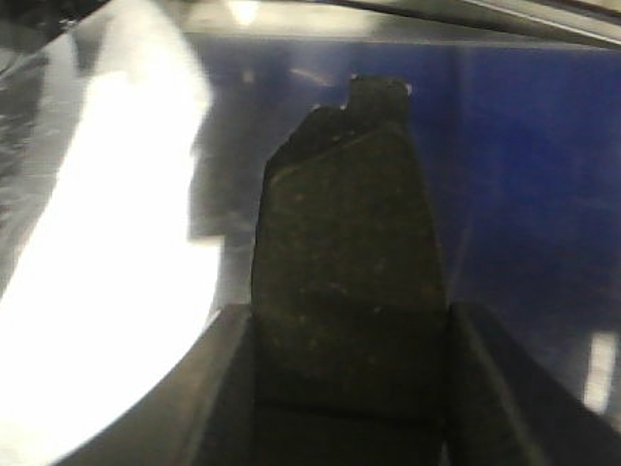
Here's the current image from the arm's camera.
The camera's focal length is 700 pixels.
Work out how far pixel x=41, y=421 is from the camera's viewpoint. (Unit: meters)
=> 0.373 meters
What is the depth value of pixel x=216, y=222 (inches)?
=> 18.3 inches
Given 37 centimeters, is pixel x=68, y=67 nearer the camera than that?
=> no
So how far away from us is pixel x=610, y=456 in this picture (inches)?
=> 2.9 inches
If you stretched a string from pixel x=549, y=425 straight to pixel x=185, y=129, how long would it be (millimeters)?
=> 487 millimeters
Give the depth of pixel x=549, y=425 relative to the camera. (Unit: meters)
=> 0.080 meters
